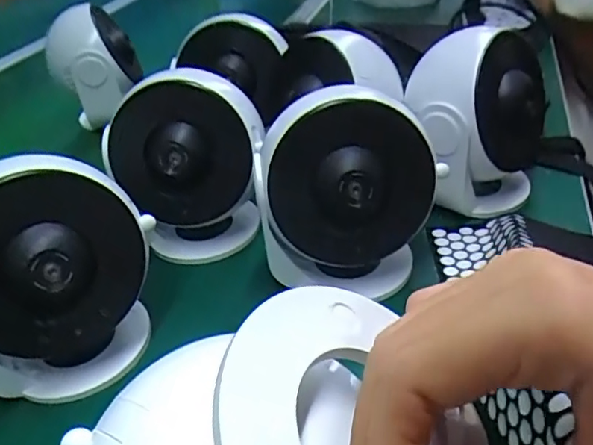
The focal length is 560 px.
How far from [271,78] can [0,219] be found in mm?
267

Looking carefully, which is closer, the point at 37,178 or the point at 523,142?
the point at 37,178

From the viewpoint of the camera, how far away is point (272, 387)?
0.449 ft

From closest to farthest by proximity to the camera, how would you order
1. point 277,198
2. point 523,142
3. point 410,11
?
point 277,198 → point 523,142 → point 410,11

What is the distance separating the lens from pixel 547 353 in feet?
0.364

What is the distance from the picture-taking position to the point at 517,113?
39.9 centimetres

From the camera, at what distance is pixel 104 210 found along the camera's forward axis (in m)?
0.296

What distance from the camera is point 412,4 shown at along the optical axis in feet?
2.665

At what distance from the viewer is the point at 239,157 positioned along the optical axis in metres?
0.363

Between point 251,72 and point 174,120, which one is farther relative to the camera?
point 251,72

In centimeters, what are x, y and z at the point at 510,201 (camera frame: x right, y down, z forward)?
(16.3, -1.6, 42.4)

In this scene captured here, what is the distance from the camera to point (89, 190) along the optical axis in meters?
0.291

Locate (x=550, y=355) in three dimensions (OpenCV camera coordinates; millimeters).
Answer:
(51, 27, 111)

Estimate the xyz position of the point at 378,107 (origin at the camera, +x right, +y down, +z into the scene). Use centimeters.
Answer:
(4.5, -6.4, 30.8)

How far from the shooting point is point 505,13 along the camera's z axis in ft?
2.484

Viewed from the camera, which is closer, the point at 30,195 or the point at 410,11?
the point at 30,195

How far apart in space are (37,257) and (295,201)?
5.37 inches

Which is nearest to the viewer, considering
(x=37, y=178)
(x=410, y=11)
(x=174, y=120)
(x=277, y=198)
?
(x=37, y=178)

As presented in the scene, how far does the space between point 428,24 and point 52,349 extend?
0.683 m

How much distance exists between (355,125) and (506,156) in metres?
0.188

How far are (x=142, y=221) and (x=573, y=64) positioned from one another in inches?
25.80

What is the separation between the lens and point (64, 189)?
0.939 ft

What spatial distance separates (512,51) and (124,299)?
0.326 m
